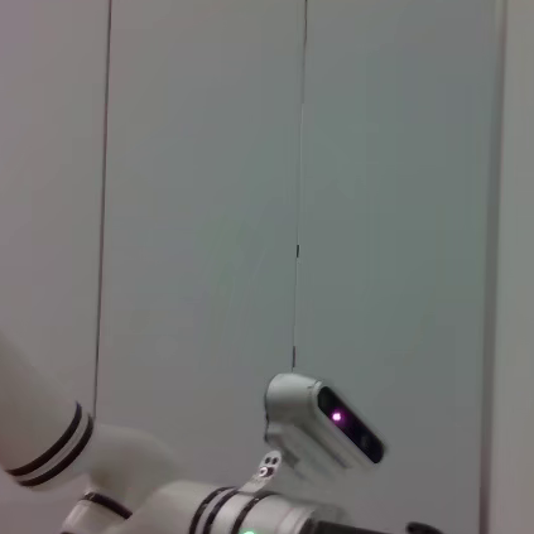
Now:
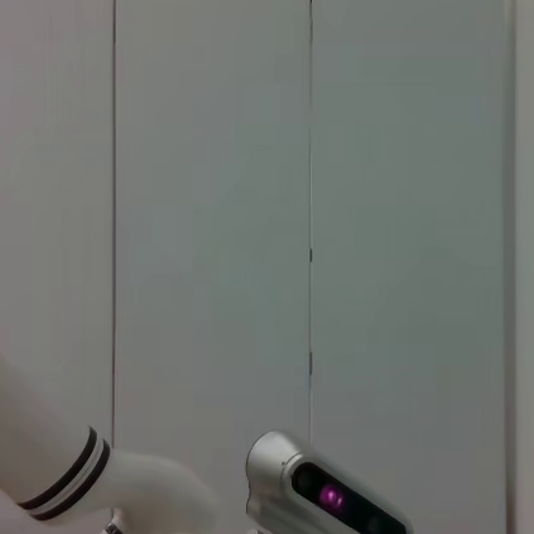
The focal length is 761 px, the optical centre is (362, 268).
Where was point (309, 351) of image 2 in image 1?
[292, 345]
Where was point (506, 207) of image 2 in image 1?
[490, 211]
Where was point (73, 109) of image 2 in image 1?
[66, 98]
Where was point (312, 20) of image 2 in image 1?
[306, 20]
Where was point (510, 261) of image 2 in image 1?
[492, 264]
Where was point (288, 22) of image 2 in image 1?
[282, 20]
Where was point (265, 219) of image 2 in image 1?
[253, 213]
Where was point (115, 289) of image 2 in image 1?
[101, 278]
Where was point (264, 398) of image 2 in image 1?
[246, 390]
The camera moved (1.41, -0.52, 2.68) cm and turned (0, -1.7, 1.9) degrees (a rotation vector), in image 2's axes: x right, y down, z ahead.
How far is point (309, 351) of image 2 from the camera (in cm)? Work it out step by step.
Same point in image 1: (292, 345)
Lens distortion: small
With the camera's turn undone = (292, 345) rotated by (0, 1.7, -1.9) degrees = (317, 347)
Shift in x = 317 - 309 = 8 px, too small to triangulate
Depth: about 145.5 cm
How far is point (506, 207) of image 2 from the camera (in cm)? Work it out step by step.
Same point in image 1: (490, 211)
Lens distortion: small
With the camera's turn undone = (490, 211) rotated by (0, 1.7, -1.9) degrees = (511, 206)
Shift in x = 511 - 506 = 5 px, too small to triangulate
Depth: about 145.0 cm
